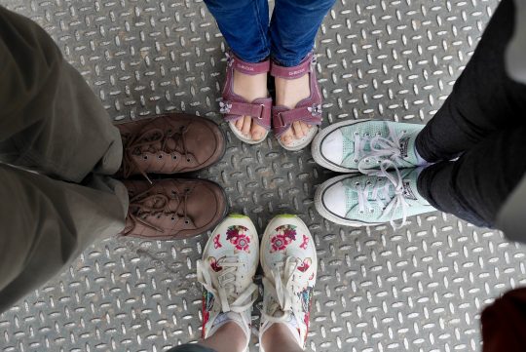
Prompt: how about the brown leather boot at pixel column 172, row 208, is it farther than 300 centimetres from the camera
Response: No.

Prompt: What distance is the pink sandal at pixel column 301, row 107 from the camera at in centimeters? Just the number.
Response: 118.0

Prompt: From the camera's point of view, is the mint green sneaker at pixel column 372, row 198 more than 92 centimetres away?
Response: Yes.

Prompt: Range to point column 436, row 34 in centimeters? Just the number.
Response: 123.5

